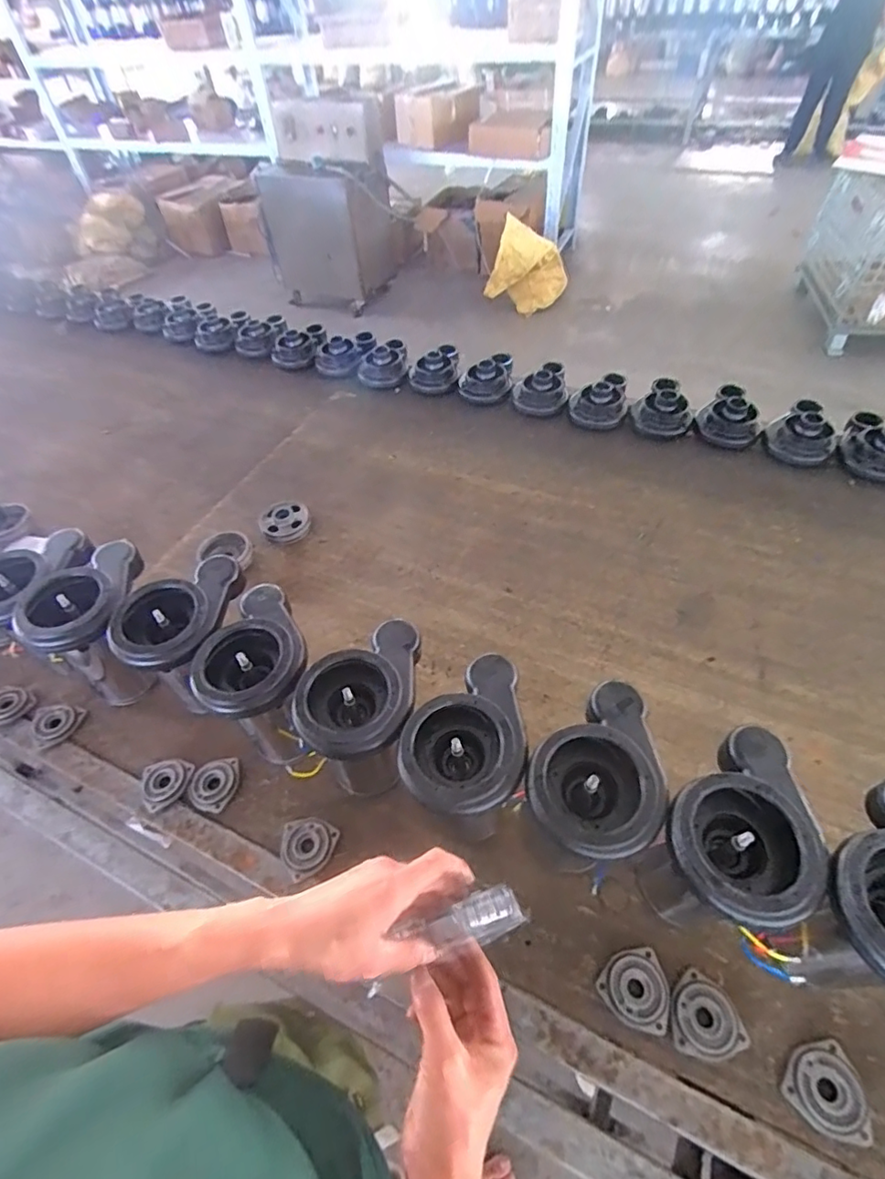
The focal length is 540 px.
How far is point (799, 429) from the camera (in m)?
0.993
